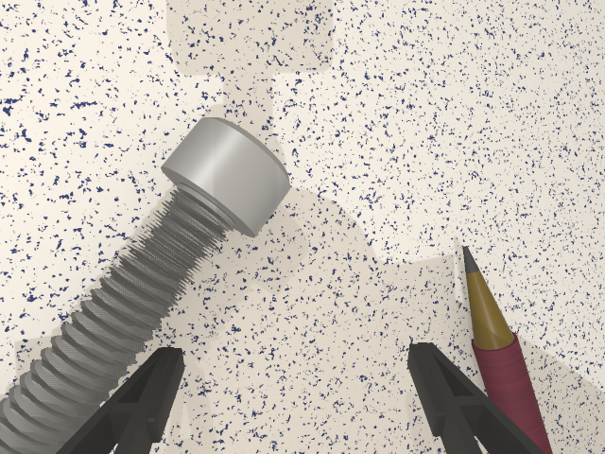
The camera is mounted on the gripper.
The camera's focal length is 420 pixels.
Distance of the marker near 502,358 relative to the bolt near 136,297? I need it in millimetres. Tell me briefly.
Straight line: 124 mm.
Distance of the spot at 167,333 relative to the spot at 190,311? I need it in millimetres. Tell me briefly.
Straight line: 9 mm.
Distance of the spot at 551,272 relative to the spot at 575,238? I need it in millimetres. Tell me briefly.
Straight line: 20 mm.
